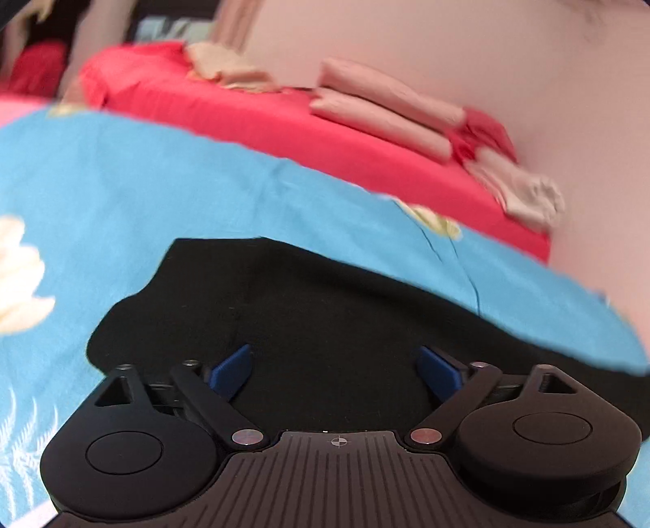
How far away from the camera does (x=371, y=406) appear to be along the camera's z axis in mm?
131

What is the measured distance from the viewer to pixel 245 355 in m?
0.13

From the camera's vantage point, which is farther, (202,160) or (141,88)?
(141,88)

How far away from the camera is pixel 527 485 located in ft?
0.12

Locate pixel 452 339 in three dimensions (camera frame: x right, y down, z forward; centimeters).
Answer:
(7.3, 4.0, 17.8)

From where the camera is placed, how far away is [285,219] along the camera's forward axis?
267 millimetres

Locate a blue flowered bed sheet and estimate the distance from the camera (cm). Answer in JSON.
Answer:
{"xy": [122, 195], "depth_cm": 21.4}

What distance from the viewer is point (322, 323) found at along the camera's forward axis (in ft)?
0.55

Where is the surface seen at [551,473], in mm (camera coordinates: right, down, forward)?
(40, 37, 37)

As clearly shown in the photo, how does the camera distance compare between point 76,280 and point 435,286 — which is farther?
point 435,286

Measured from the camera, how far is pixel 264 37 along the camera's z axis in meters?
1.07

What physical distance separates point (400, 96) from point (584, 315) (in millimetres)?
774

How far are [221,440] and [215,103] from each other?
84.0cm

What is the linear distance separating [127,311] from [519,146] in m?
1.68

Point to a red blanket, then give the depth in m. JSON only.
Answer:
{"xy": [284, 126], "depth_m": 0.709}

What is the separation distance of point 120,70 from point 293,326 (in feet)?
3.38

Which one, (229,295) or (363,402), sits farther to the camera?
(229,295)

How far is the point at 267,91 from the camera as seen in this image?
0.92 meters

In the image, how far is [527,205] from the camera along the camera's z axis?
835 mm
